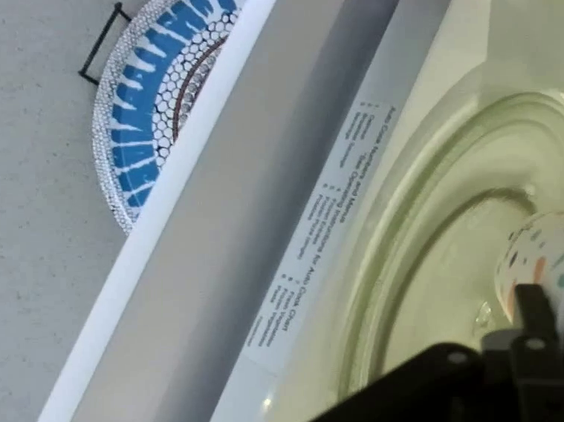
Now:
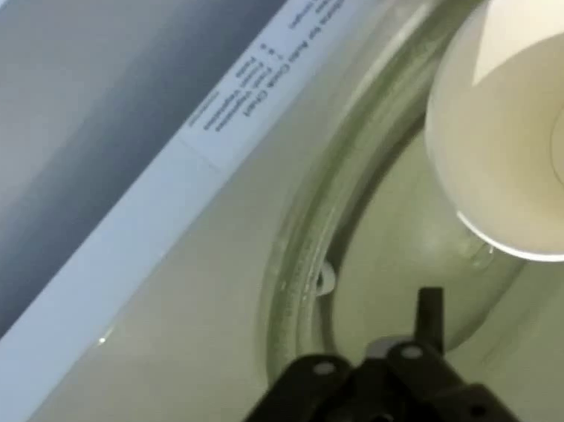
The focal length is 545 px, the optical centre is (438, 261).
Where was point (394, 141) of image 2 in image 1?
[392, 303]
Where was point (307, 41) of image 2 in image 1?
[312, 266]
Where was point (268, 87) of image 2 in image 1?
[295, 306]
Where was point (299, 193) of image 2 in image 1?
[335, 367]
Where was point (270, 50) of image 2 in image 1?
[289, 278]
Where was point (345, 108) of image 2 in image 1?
[350, 301]
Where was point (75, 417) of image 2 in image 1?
out of view
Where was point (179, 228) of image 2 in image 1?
out of view
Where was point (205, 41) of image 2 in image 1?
[242, 280]
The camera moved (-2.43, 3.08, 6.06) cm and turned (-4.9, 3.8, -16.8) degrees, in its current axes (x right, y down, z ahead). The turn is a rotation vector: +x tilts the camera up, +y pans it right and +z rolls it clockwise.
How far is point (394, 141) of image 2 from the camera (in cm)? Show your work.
Match in image 1: (392, 303)
Lens distortion: small
With the camera's turn undone = (392, 303) rotated by (4.9, -3.8, 16.8) degrees = (352, 237)
Disparity in y = 237 - 141 = 96 px
Pixels from centre = 237 - 261 = -24 px
Depth = (focal length * move down - pixels from centre * move ahead) / disparity = (545 * 3.08 - (-24) * 6.06) / 96 = (1678.6 - (-145.44)) / 96 = 1824.04 / 96 = 19.0 cm
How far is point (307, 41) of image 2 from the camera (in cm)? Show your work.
Match in image 1: (312, 266)
Lens distortion: small
With the camera's turn undone = (312, 266) rotated by (4.9, -3.8, 16.8) degrees = (284, 177)
Disparity in y = 177 - 41 = 136 px
Pixels from centre = 177 - 261 = -84 px
Depth = (focal length * move down - pixels from centre * move ahead) / disparity = (545 * 3.08 - (-84) * 6.06) / 136 = (1678.6 - (-509.04)) / 136 = 2187.64 / 136 = 16.1 cm
